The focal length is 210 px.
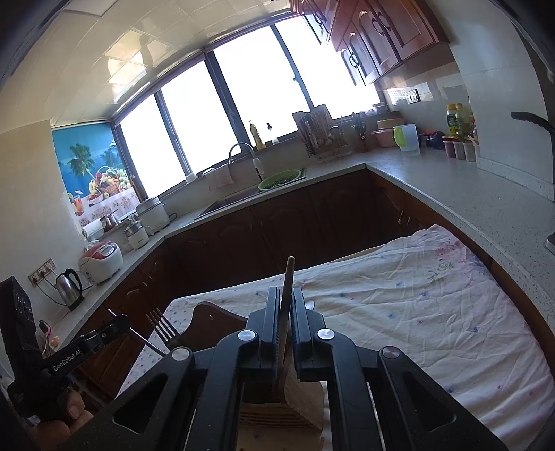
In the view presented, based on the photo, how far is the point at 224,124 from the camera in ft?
5.573

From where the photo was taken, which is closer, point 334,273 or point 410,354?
point 410,354

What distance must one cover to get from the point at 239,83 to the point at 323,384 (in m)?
2.074

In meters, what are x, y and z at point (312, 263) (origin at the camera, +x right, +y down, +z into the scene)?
(0.193, 0.159, 1.358)

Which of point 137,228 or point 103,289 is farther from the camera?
point 137,228

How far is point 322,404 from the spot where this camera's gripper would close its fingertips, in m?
0.185

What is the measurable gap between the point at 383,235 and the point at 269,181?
81.8 centimetres

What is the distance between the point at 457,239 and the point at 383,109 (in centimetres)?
152.2

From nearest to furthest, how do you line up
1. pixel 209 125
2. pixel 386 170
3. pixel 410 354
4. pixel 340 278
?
pixel 410 354
pixel 340 278
pixel 386 170
pixel 209 125

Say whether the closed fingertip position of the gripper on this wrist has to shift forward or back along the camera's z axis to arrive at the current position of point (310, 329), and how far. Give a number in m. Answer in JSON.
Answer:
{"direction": "back", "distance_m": 0.046}

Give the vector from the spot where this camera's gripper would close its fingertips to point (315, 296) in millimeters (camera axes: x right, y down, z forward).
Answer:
(64, 75, 268)

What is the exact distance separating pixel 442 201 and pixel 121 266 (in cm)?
158.3

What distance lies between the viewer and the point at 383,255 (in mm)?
413

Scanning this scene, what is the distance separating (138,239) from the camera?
1.357 meters

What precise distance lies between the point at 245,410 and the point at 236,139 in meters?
1.929

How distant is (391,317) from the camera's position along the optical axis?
0.284m

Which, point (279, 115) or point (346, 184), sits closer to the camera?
point (346, 184)

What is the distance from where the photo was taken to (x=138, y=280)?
3.498 ft

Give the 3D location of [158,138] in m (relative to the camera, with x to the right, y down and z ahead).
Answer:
(-1.280, -1.030, 1.764)

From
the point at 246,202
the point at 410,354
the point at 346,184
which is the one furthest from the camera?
the point at 246,202

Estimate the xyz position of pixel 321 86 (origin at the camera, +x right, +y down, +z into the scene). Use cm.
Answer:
(33.6, -129.3, 146.6)

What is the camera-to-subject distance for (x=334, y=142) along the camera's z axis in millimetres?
1341

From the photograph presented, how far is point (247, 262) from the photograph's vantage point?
55.28 inches

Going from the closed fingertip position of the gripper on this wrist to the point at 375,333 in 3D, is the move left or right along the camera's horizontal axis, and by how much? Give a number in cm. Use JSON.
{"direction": "right", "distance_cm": 13.7}

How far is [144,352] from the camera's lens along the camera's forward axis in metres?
0.398

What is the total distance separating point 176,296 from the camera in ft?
4.402

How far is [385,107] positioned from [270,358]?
190.0 cm
